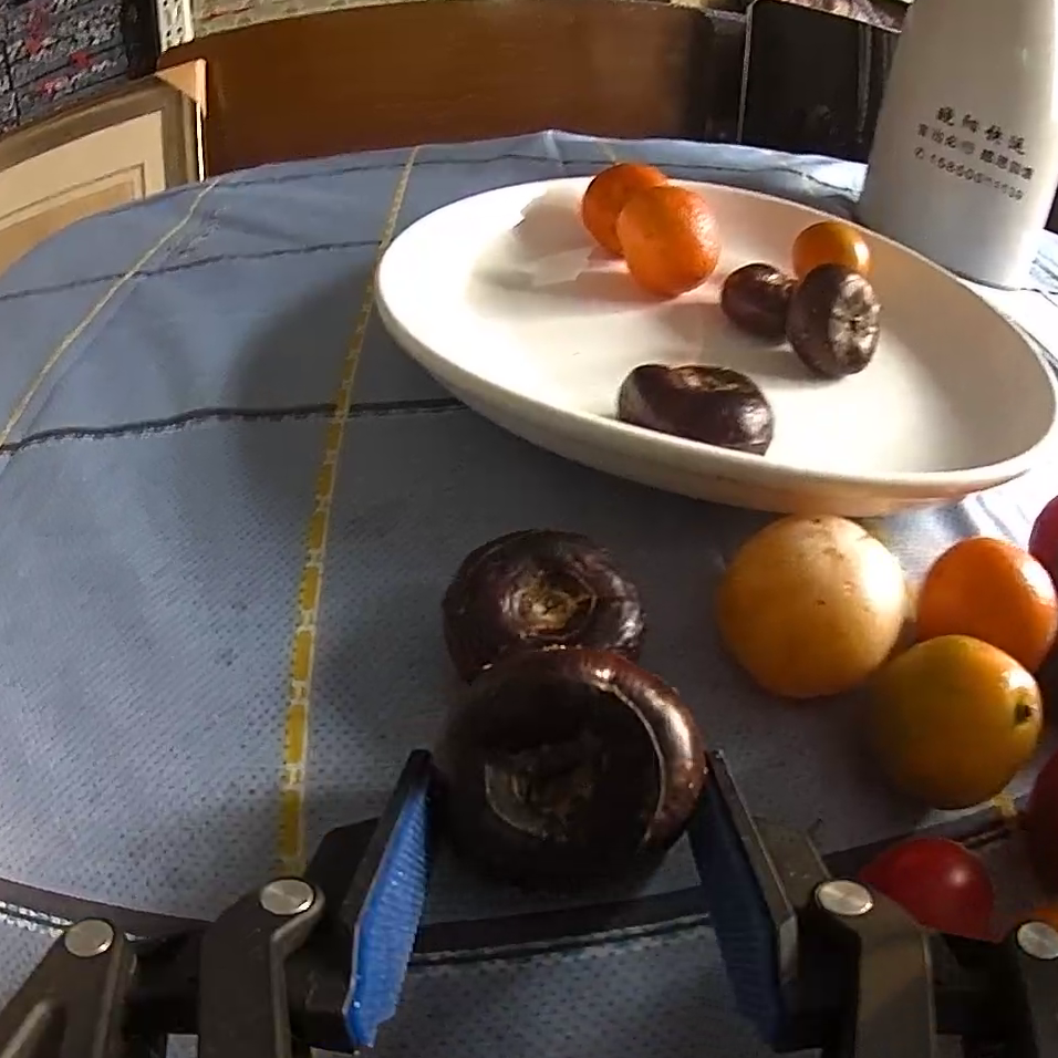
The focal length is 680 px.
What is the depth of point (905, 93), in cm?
31.6
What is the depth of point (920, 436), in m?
0.212
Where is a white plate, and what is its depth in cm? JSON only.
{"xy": [496, 289], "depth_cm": 25.7}
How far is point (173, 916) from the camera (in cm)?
10.8
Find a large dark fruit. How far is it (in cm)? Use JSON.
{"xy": [570, 759], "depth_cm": 10.7}
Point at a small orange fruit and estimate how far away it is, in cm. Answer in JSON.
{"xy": [625, 179], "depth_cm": 26.4}
